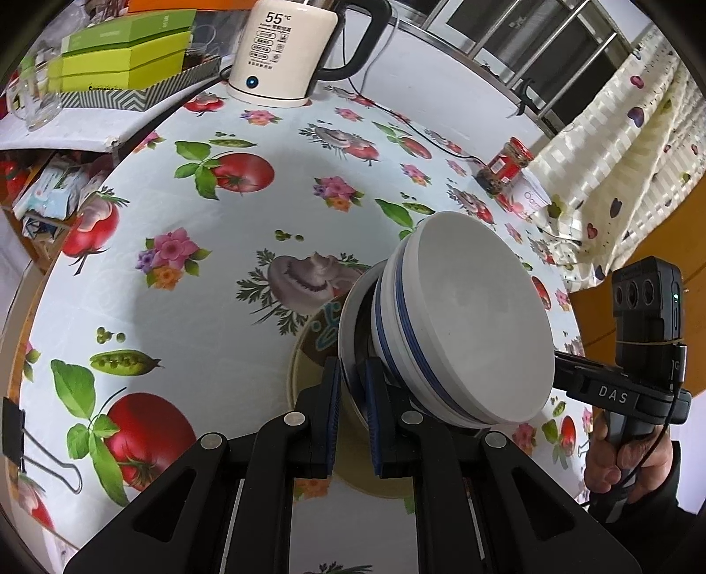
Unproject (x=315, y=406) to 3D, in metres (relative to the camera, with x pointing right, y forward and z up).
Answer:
(-0.012, 0.085, -0.036)

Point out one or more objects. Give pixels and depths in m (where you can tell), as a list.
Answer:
- white plate [349, 336]: 0.133 m
- white cup [532, 194]: 0.473 m
- red-labelled jar [508, 166]: 0.437 m
- binder clip [18, 428]
- flowered tablecloth [212, 274]: 0.181 m
- electric kettle [283, 49]

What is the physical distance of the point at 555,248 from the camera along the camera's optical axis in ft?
2.077

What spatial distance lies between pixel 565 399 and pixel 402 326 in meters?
0.396

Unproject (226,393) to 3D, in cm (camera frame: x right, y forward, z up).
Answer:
(-7.9, 15.0, -6.1)

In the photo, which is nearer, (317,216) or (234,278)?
(234,278)

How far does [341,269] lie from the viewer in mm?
232

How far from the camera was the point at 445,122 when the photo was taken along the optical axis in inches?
23.81

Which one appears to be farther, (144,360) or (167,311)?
(167,311)

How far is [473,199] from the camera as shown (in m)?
0.439

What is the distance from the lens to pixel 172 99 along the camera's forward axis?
0.264m

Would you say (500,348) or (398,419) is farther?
(500,348)

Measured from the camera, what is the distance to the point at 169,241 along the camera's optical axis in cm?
17.5

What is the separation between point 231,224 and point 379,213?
0.159 meters

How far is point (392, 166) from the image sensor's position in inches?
14.19

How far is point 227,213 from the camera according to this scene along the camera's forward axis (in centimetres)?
20.9

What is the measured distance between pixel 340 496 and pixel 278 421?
0.392 feet

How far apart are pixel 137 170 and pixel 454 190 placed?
456mm
